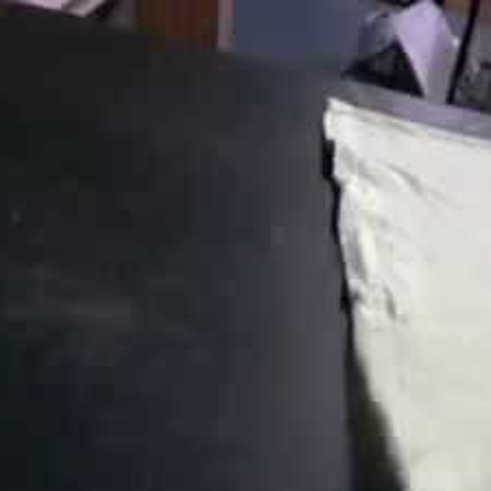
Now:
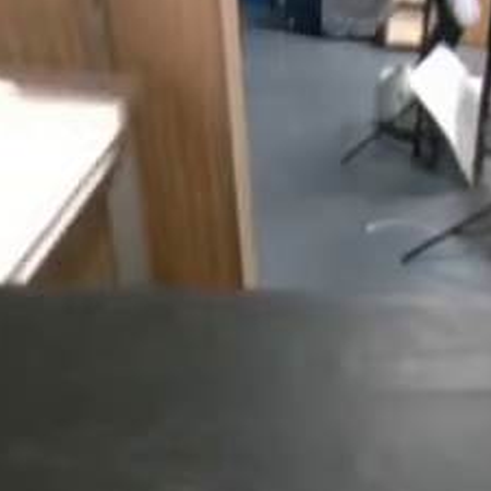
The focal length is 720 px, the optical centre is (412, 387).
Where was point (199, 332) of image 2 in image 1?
[186, 60]
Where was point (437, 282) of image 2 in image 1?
hidden
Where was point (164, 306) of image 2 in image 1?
[164, 44]
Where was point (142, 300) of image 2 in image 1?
[149, 38]
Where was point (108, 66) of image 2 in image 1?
out of view
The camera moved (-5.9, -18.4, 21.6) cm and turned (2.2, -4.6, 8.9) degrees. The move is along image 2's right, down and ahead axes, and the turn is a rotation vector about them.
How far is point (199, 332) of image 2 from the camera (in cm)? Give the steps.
In image 1: (186, 60)
Lens distortion: small
Corrected for the turn = (186, 60) rotated by (-2.2, 4.6, -8.9) degrees = (207, 133)
Parallax in y = 133 − 332 = -199 px
Pixels from centre = 133 − 387 = -254 px
Depth = (focal length × move down − pixels from centre × move ahead) ÷ parallax = (720 × (-18.4) − (-254) × 21.6) ÷ (-199) = (-13248 − (-5486.4)) ÷ (-199) = -7761.6 ÷ (-199) = 39.0 cm
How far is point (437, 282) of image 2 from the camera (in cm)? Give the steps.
In image 1: hidden, so can't triangulate
Estimated depth ≈ 222.3 cm
